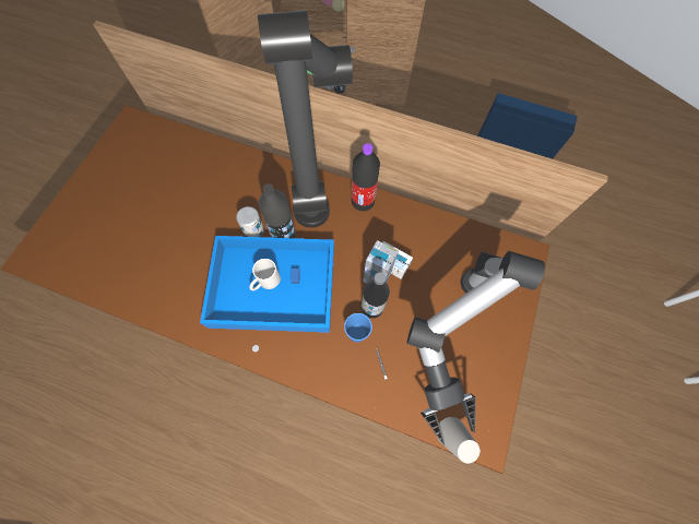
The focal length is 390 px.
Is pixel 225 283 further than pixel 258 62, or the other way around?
pixel 258 62

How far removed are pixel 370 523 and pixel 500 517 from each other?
548 mm

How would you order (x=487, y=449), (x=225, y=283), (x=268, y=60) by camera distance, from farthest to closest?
(x=225, y=283)
(x=487, y=449)
(x=268, y=60)

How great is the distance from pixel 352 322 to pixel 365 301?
118 mm

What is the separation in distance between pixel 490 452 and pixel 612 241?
1.55 m

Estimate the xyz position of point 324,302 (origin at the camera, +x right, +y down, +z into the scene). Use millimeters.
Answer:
(-83, 138, 1299)

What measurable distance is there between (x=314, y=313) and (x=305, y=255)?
21.2 centimetres

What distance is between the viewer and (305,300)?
1.30m

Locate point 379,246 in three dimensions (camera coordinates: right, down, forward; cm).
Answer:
(9.0, -4.8, 115.9)

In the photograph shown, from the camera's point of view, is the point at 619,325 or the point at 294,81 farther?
the point at 619,325

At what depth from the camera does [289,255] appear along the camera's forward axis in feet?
4.46

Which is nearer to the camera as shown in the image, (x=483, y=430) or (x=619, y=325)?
(x=483, y=430)

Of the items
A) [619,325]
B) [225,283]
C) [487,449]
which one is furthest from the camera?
[619,325]

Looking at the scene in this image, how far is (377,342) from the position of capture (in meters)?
1.25

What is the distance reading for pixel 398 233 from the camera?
1.40 meters

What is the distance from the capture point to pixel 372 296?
109.4cm

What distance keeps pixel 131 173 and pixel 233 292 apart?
0.65 metres

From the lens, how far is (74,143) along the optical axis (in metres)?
2.30

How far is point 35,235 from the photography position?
138.0 centimetres

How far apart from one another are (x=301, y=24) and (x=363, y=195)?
0.59 meters

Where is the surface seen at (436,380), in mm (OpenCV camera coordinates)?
(213, 291, 947)

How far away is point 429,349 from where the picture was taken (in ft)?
3.08

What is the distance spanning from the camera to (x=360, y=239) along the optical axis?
1.39 meters
